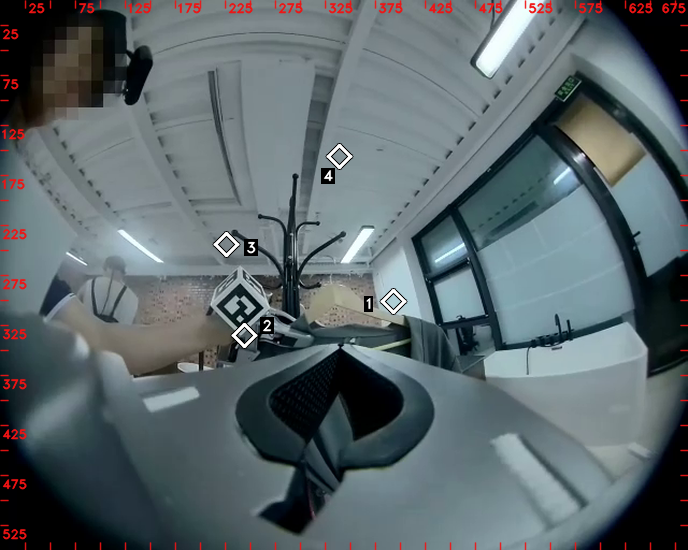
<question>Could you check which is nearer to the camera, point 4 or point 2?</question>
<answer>point 2</answer>
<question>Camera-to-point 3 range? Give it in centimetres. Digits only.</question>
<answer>273</answer>
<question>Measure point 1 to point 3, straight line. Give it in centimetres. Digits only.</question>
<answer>346</answer>
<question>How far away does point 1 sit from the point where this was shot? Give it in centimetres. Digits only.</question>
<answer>308</answer>
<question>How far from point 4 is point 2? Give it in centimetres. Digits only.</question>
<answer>189</answer>
